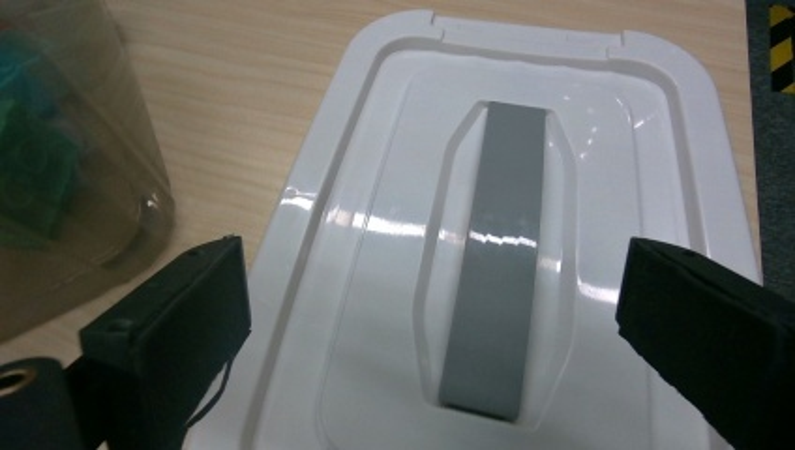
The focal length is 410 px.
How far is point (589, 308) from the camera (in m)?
0.141
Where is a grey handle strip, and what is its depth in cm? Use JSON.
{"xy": [497, 272], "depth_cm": 14.2}
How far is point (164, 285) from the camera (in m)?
0.066
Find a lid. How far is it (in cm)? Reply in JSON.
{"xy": [600, 141], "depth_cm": 17.3}
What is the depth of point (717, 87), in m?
0.190
